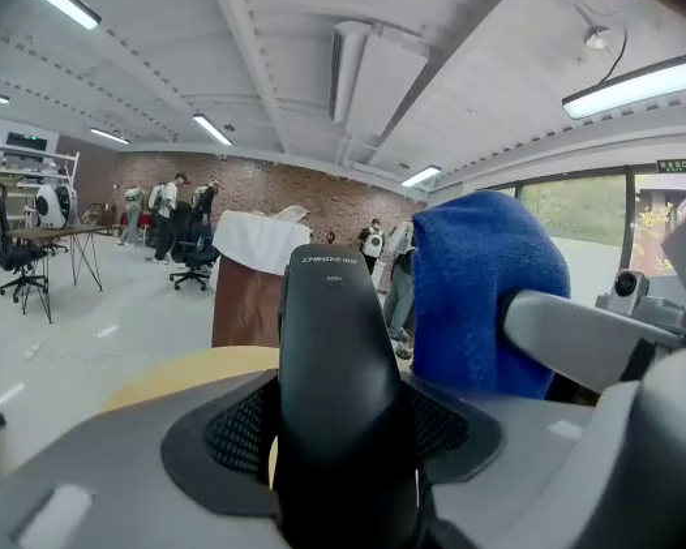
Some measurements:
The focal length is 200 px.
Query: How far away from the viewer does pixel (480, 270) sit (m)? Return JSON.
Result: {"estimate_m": 0.072}
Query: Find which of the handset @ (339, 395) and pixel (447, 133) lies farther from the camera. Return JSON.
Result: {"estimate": "pixel (447, 133)"}
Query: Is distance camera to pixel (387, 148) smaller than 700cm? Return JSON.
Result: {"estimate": true}
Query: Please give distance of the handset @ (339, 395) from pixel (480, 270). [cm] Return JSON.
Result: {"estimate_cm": 8.6}
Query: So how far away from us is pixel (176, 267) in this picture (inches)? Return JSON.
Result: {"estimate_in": 103.1}
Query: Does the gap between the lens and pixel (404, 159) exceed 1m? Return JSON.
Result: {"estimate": true}
